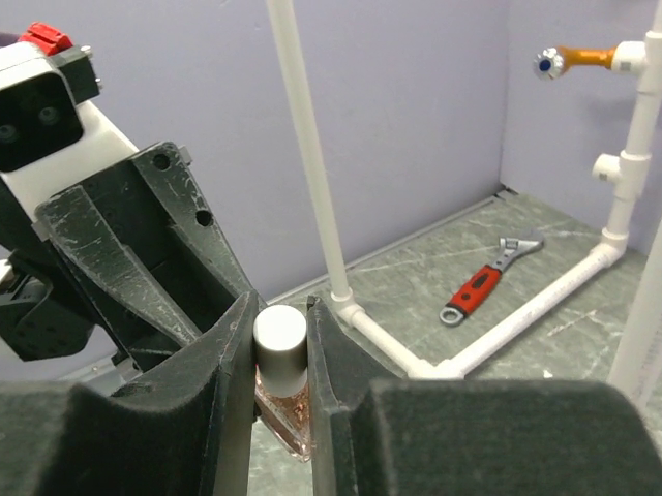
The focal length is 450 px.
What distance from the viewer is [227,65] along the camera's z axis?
1.938 feet

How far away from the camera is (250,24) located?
22.81 inches

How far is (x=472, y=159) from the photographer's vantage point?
88.1 cm

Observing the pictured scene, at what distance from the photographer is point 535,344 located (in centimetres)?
61.7

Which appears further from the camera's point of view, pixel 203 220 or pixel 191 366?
pixel 203 220

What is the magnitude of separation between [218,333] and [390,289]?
0.655 m

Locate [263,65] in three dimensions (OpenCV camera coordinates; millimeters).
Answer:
(-94, -252, 612)

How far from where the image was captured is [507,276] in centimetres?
72.2

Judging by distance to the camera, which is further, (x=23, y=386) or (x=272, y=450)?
(x=272, y=450)

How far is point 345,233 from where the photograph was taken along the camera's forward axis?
828 mm

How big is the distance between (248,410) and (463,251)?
71.9 centimetres

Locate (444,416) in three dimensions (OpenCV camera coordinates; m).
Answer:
(0.008, 0.012, 0.032)

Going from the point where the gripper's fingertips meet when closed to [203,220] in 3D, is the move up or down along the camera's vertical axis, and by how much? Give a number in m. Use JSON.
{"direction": "up", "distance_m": 0.031}

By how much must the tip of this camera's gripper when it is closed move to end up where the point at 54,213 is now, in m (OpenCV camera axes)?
(-0.099, -0.032, 0.030)

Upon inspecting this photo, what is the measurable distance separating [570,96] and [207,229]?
0.707m

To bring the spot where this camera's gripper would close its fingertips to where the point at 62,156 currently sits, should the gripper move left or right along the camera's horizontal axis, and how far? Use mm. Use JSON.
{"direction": "left", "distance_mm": 100}

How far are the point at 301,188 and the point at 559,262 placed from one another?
422mm

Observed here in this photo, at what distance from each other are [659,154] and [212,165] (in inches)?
24.12

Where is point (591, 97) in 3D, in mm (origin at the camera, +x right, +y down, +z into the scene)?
(382, -222, 685)

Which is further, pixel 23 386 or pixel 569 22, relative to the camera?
pixel 569 22

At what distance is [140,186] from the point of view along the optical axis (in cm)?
19.9

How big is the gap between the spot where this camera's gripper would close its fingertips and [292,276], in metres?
0.675

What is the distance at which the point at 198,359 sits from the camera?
0.290 ft

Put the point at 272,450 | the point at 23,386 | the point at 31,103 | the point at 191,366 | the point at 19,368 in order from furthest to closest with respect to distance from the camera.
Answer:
the point at 19,368, the point at 272,450, the point at 31,103, the point at 191,366, the point at 23,386

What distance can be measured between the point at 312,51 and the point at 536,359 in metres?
0.515

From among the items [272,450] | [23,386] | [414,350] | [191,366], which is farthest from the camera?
[414,350]

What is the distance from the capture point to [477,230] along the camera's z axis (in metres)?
0.822
